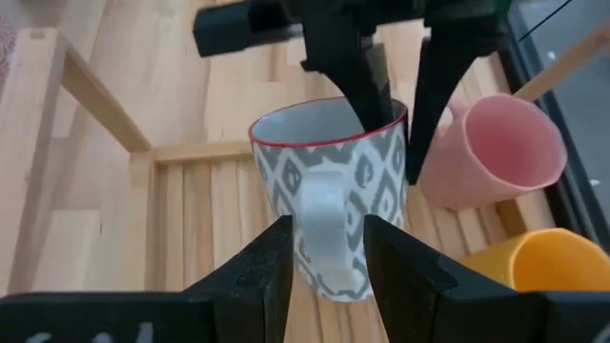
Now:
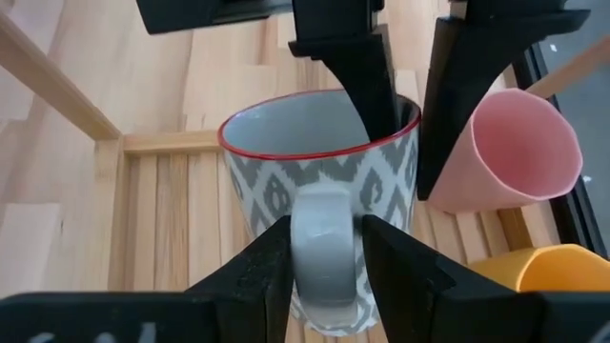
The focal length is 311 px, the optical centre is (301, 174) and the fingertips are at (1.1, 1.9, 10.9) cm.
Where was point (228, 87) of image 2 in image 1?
[243, 102]
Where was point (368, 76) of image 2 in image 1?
[362, 85]
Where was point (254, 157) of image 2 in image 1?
[276, 145]
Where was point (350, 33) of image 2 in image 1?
[346, 53]
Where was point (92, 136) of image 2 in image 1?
[128, 148]
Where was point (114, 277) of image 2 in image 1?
[149, 276]
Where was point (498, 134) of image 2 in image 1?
[489, 135]
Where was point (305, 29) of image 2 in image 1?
[313, 50]
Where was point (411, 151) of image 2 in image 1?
[397, 142]
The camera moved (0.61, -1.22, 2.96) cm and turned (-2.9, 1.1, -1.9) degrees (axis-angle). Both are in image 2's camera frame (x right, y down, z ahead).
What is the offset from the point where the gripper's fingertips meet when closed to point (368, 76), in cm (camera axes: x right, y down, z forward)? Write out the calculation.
Match in image 1: (362, 85)
Lens distortion: small
With the camera's turn undone = (362, 85) rotated by (2.9, -1.1, 1.9) degrees = (360, 70)
Parallax in x = 360 − 368 = -8 px, too small to triangulate
Estimated depth ≈ 10.7 cm
Right of the camera = (x − centre x) × depth / focal length = (368 − 301) × 10.7 / 311 = 2.3 cm
Down from the camera = (y − centre y) × depth / focal length = (76 − 174) × 10.7 / 311 = -3.4 cm
Offset = (right, down, depth) − fingertips = (2.3, -3.4, 10.7) − (1.1, 1.9, 10.9) = (1.2, -5.3, -0.2) cm
Would closing now pinch that exact spot? no
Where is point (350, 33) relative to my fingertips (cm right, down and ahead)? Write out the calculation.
Match in image 1: (346, 53)
Lens distortion: small
With the camera's turn undone = (346, 53) rotated by (2.9, -1.1, 1.9) degrees = (345, 36)
Parallax in x = 345 − 350 = -5 px, too small to triangulate
Estimated depth ≈ 9.8 cm
Right of the camera = (x − centre x) × depth / focal length = (350 − 301) × 9.8 / 311 = 1.5 cm
Down from the camera = (y − centre y) × depth / focal length = (33 − 174) × 9.8 / 311 = -4.4 cm
Offset = (right, down, depth) − fingertips = (1.5, -4.4, 9.8) − (1.1, 1.9, 10.9) = (0.4, -6.3, -1.1) cm
Would closing now pinch that exact spot? no
